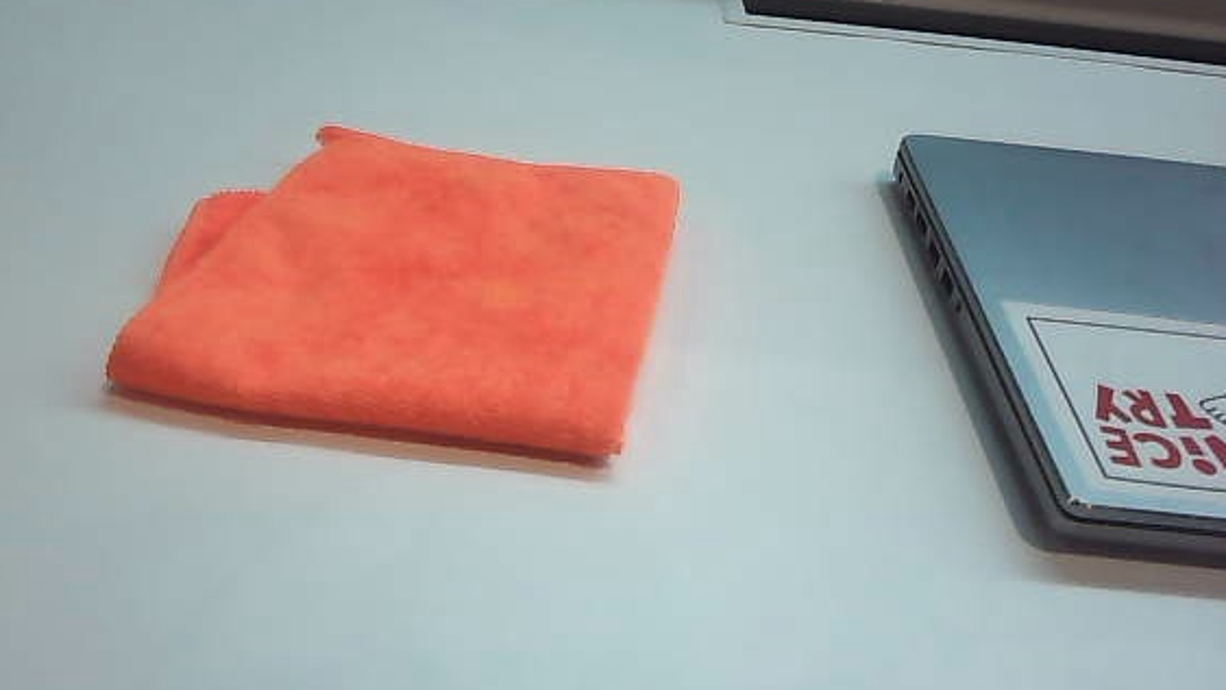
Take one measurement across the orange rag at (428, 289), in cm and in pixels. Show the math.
Actual size: about 16.5 cm
Edge pixels: (172, 252), (650, 321)
Size in pixels = sqrt((650 - 172)^2 + (321 - 252)^2) = 483 px
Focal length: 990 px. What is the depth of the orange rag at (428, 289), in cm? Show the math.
Depth = focal length * actual size / size in pixels = 990 * 16.5 / 483 = 33.8 cm
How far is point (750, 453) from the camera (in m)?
0.303
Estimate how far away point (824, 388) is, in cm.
33.1
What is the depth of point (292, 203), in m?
0.363
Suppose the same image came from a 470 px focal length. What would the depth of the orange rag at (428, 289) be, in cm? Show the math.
Depth = focal length * actual size / size in pixels = 470 * 16.5 / 483 = 16.1 cm
